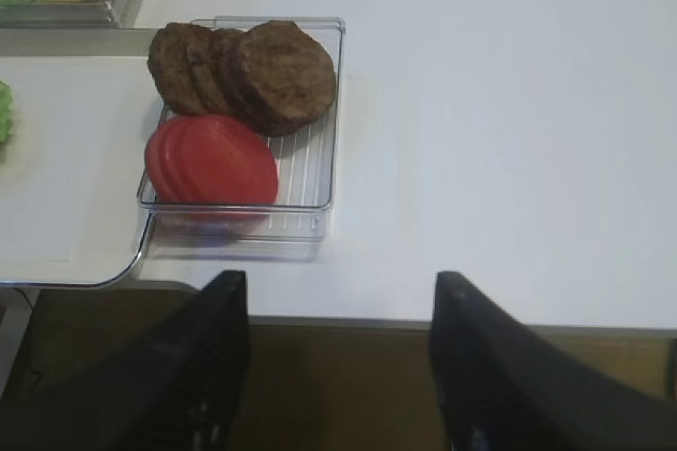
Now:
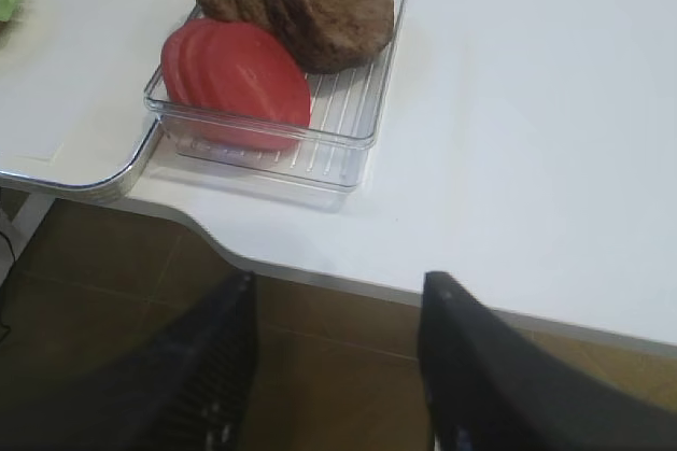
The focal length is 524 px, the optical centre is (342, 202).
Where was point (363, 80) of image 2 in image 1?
[318, 134]
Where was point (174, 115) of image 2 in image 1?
[165, 211]
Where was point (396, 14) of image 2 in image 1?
[336, 73]
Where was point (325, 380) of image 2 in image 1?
[340, 369]
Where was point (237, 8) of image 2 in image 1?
[199, 99]
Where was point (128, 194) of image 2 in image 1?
[137, 277]
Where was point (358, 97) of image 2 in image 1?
[316, 152]
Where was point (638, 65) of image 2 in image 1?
[552, 76]
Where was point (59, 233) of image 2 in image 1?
hidden
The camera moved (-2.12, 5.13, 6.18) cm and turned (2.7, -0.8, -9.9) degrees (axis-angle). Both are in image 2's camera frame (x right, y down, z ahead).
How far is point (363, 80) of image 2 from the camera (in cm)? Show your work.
Same point in image 1: (318, 134)
Lens distortion: small
Without the rotation = (318, 134) rotated by (-2.7, 0.8, 9.9) degrees = (335, 156)
Shift in y = 156 − 80 = 76 px
Pixels from centre = 156 − 202 = -46 px
Depth = (focal length × move down − pixels from centre × move ahead) / shift = (524 × 5.13 − (-46) × 6.18) / 76 = (2688.12 − (-284.28)) / 76 = 2972.4 / 76 = 39.1 cm
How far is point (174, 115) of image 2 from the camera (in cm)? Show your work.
Same point in image 1: (165, 211)
Lens distortion: small
Without the rotation = (165, 211) rotated by (-2.7, 0.8, 9.9) degrees = (172, 206)
Shift in y = 206 − 115 = 91 px
Pixels from centre = 206 − 202 = 4 px
Depth = (focal length × move down − pixels from centre × move ahead) / shift = (524 × 5.13 − 4 × 6.18) / 91 = (2688.12 − 24.72) / 91 = 2663.4 / 91 = 29.3 cm
